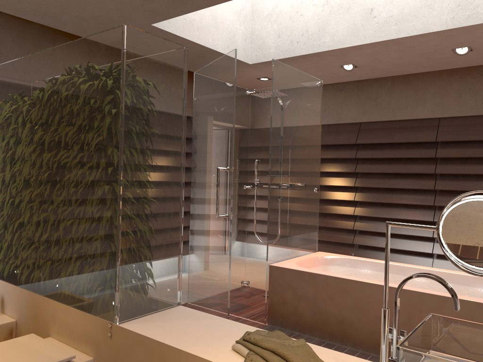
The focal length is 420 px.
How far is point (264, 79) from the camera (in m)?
5.38
